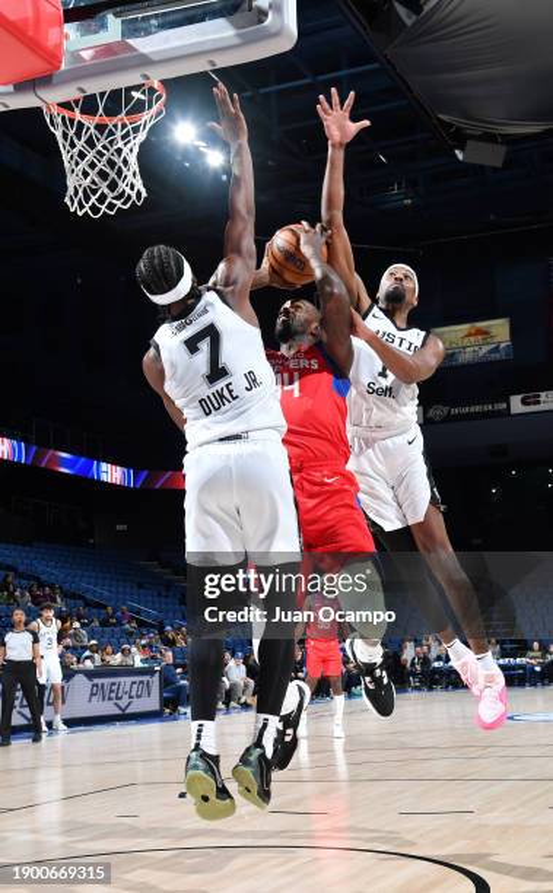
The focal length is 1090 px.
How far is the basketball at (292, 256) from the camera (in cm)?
477.3
